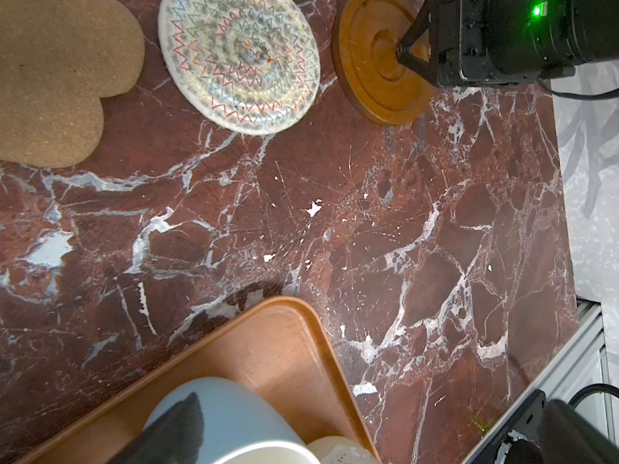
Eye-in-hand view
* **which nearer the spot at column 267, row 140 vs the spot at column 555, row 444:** The spot at column 555, row 444.
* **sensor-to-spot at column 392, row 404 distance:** 32.9 centimetres.
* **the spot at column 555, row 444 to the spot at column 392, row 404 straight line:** 27.1 centimetres.
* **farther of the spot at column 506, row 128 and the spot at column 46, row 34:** The spot at column 506, row 128.
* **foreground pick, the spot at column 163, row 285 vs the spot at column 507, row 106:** The spot at column 163, row 285.
